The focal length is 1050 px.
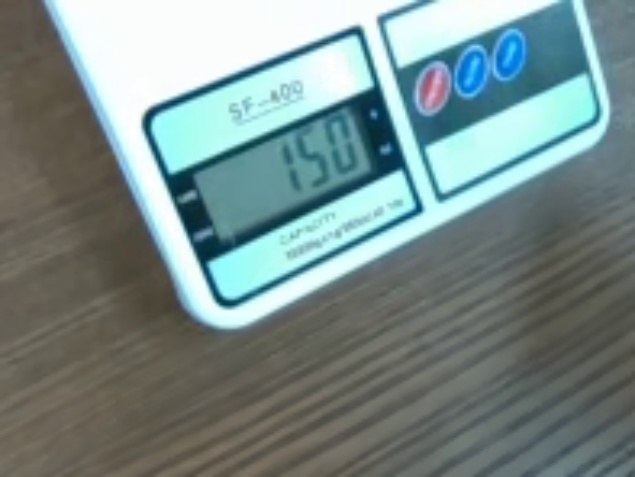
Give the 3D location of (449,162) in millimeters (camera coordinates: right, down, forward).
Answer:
(39, -22, 305)

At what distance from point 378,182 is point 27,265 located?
95 mm

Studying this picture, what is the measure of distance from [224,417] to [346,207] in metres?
0.067

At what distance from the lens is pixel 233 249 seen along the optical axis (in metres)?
0.276

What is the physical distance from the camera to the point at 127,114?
0.263m

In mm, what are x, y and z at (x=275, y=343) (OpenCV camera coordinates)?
(-11, 30, 299)

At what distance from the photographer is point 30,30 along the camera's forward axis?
10.91 inches

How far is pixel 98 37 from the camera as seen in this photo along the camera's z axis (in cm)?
26.1

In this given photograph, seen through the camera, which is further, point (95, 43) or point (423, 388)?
point (423, 388)

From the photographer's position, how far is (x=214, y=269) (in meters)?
0.274

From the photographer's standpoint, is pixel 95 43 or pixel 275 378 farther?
pixel 275 378

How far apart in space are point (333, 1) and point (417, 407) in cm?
12.1

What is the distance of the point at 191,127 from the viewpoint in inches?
10.61

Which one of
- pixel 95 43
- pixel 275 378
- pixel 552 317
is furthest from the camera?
pixel 552 317

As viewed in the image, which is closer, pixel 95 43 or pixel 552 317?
pixel 95 43

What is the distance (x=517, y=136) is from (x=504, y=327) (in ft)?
0.198

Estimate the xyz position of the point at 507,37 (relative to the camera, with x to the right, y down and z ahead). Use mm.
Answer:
(57, -59, 311)

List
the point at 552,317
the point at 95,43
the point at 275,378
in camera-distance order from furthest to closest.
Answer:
the point at 552,317 → the point at 275,378 → the point at 95,43

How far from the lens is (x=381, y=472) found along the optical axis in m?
0.310

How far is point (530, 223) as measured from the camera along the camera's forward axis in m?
0.334

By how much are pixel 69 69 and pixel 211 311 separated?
72 millimetres

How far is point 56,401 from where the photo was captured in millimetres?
275

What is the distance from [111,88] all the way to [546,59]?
5.21 inches
